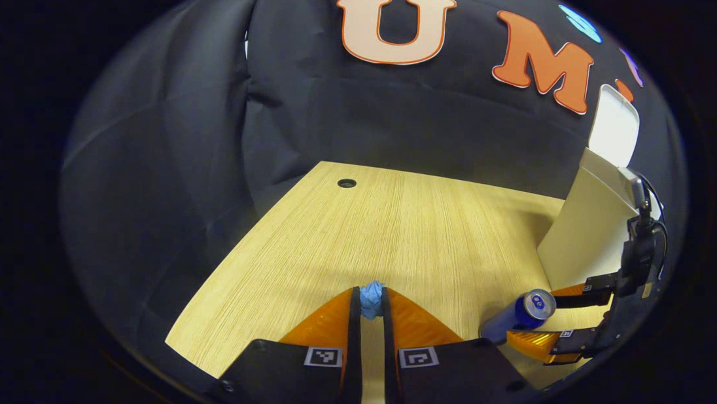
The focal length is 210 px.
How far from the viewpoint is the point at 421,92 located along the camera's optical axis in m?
0.451

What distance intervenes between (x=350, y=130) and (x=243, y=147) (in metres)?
0.307

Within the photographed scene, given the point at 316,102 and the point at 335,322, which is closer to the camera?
the point at 335,322

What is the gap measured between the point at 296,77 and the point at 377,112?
25.1cm

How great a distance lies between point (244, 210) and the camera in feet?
1.772

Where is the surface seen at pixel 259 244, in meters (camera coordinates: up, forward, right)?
(-0.093, 0.366, -0.193)

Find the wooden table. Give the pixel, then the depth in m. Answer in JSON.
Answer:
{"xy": [408, 222], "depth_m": 0.453}

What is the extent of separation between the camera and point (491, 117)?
44.0 cm

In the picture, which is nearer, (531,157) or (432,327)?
(432,327)

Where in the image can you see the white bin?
[589, 230]

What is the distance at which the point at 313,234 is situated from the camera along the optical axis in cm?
40.7

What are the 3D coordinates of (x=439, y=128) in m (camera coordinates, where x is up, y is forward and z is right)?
(0.231, 0.516, 0.223)

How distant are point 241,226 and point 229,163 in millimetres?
220

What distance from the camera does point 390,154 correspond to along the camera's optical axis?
0.606 metres

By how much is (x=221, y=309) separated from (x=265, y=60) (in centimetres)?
59.6

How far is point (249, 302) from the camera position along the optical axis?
0.826 ft

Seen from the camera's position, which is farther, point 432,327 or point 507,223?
point 507,223

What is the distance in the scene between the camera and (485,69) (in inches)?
13.63

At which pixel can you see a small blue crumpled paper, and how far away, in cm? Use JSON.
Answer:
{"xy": [369, 302], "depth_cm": 11.7}

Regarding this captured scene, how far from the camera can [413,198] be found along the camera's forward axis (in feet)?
1.735
